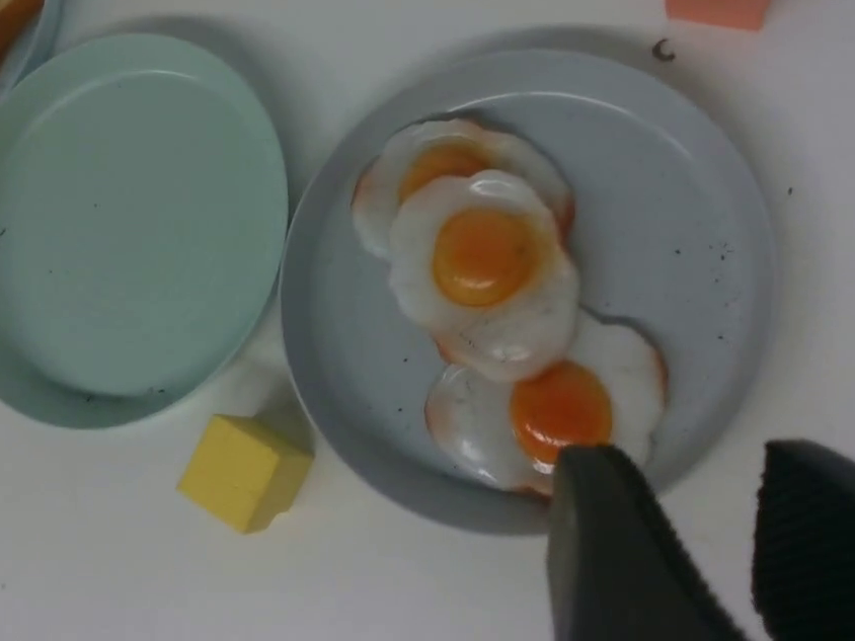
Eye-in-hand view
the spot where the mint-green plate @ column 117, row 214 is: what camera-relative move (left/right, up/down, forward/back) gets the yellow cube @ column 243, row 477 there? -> 6.8 cm to the left / 11.0 cm up / 8.5 cm forward
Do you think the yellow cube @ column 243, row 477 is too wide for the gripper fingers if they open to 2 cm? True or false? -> True
